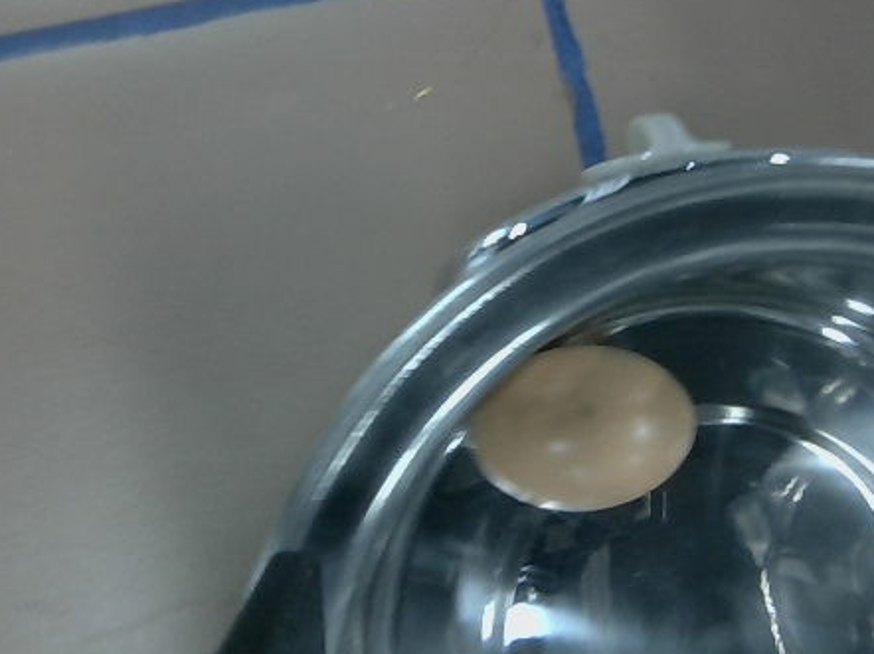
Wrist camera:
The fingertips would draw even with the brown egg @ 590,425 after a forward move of 9.5 centimeters.
